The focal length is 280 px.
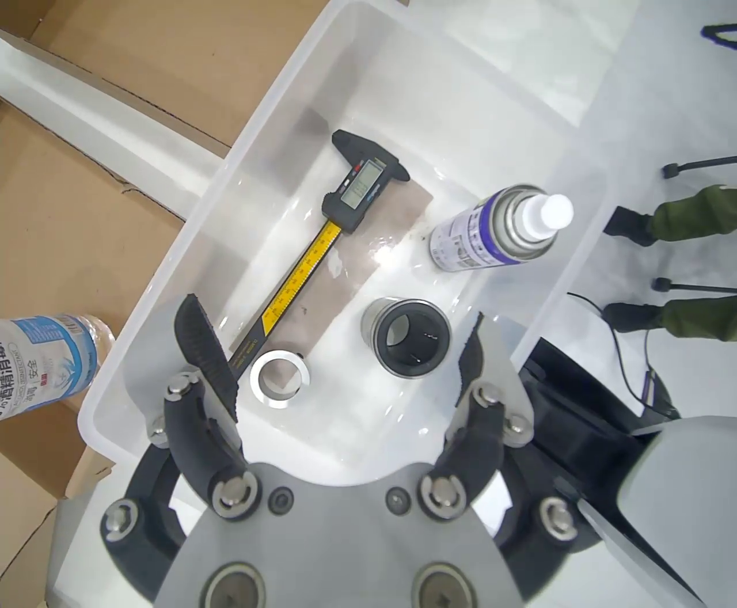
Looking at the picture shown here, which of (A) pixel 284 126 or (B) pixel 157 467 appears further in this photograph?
(A) pixel 284 126

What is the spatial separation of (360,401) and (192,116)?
0.29 m

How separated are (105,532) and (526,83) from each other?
15.53 inches

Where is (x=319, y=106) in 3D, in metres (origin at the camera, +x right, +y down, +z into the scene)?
(-0.021, -0.142, 0.191)

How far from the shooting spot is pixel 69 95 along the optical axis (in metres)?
0.22

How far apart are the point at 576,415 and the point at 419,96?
804 millimetres

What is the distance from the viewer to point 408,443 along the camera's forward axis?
25.1cm

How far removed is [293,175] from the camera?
0.744ft

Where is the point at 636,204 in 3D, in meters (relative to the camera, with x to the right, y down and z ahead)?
(1.107, -0.395, 0.979)

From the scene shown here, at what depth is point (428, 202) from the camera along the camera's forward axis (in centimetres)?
24.2

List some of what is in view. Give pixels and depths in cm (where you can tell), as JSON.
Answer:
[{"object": "white cap", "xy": [543, 217], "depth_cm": 13.1}, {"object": "clear plastic bin", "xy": [460, 133]}, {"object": "flat brown sheet", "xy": [398, 217], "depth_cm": 24.1}, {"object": "short silver metal ring", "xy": [255, 380]}, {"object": "yellow scale", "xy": [318, 254], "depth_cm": 23.1}, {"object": "dark metal cylindrical sleeve", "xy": [407, 336]}]

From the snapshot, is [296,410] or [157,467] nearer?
[157,467]

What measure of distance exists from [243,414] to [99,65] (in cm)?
34.6

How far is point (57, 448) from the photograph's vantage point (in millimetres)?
200

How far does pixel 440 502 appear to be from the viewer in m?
0.06

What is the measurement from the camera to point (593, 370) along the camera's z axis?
2.098 ft

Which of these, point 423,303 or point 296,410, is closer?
point 423,303

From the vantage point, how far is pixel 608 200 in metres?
0.15
